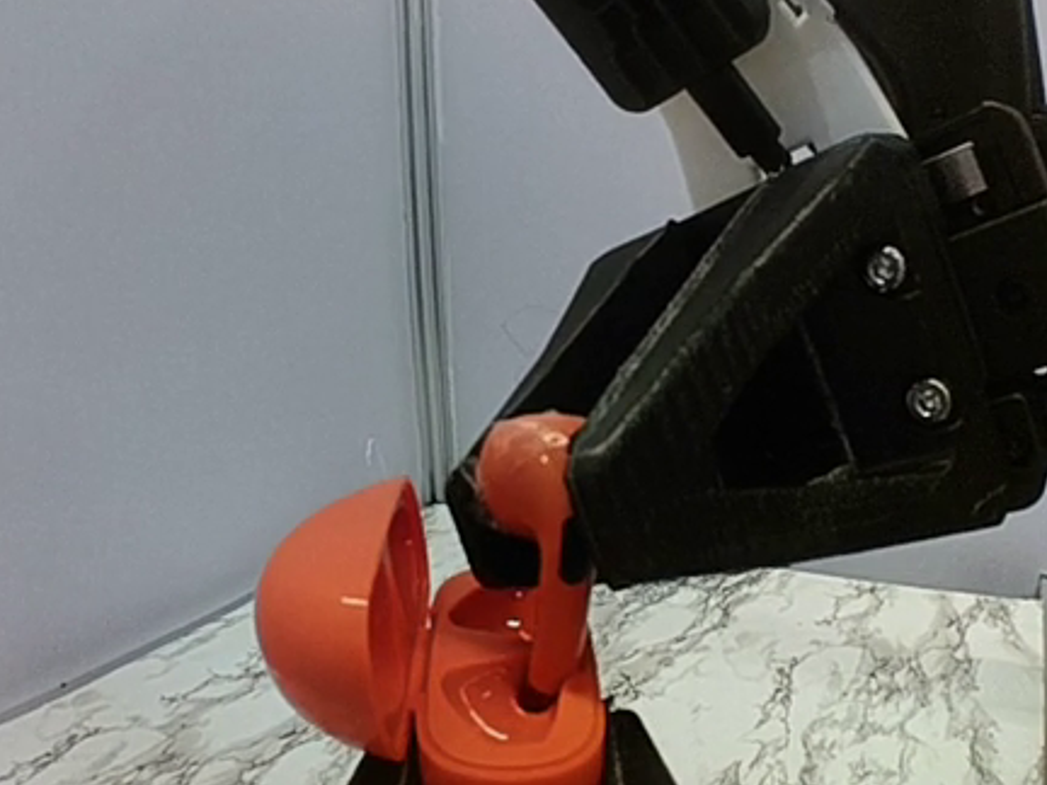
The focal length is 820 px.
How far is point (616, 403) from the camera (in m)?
0.09
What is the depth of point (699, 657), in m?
0.62
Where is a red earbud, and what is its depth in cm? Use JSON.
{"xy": [524, 456], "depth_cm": 8.8}
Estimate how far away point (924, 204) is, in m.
0.12
